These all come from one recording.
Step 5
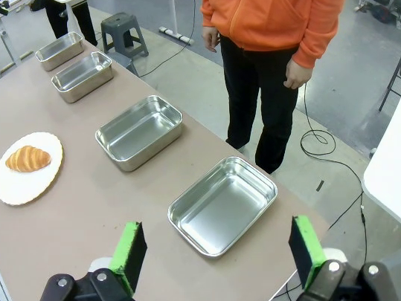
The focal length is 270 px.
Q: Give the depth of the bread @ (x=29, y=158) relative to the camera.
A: 0.562 m, roughly.
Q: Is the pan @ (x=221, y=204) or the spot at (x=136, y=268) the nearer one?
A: I'd say the spot at (x=136, y=268).
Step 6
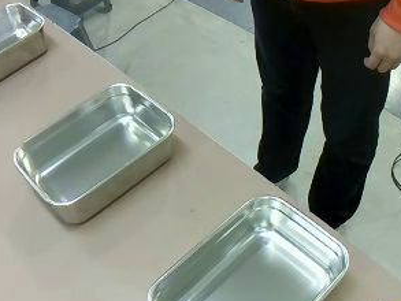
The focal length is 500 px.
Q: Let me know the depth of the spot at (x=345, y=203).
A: 1.394 m from the camera.
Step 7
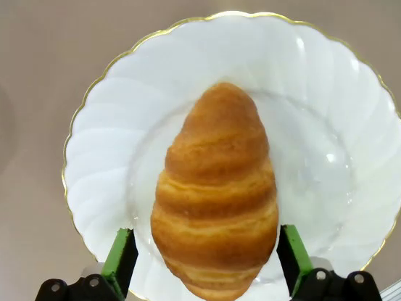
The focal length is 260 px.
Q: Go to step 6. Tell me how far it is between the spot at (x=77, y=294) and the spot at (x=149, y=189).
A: Close to 0.158 m.
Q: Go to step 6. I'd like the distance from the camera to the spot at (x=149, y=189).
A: That's 0.598 m.
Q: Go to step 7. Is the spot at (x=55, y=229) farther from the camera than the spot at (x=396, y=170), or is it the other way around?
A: The spot at (x=55, y=229) is further.
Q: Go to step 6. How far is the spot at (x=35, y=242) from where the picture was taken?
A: About 0.558 m from the camera.
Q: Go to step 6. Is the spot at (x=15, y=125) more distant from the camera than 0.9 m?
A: no
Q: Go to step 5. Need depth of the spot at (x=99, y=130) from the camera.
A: The camera is 0.584 m from the spot at (x=99, y=130).
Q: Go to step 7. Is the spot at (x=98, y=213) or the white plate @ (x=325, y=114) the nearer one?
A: Pretty sure it's the white plate @ (x=325, y=114).
